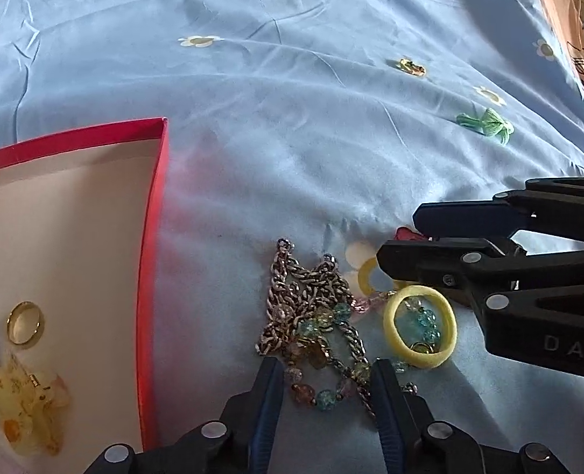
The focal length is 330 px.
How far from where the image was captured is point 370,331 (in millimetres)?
137

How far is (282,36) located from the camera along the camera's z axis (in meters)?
0.32

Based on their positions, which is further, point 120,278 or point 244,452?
point 120,278

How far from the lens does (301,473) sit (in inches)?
3.70

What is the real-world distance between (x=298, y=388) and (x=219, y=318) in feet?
0.14

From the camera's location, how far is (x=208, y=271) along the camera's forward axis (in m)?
0.15

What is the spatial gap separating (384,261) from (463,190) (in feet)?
0.35

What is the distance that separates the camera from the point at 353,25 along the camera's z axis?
367 millimetres

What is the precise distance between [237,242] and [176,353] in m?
0.06

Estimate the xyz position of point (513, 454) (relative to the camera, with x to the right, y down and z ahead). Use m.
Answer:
(0.055, 0.053, 0.055)

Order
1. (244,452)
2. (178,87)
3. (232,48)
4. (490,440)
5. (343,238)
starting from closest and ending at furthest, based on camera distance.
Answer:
(244,452)
(490,440)
(343,238)
(178,87)
(232,48)

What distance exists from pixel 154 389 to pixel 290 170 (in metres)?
0.14

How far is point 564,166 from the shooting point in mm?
246

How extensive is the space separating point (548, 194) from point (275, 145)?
158 millimetres

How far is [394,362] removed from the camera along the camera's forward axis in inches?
4.97

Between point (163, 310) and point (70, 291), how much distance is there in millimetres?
52

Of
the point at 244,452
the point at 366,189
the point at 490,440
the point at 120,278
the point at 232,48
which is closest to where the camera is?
the point at 244,452

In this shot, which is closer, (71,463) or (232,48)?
(71,463)

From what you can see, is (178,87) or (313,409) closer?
(313,409)

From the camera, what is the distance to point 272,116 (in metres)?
0.22

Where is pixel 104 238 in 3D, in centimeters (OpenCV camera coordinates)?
(-9.7, -0.2, 15.3)

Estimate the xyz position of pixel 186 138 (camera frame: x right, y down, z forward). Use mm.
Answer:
(-70, -66, 205)

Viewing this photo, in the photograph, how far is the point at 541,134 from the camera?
28.5cm
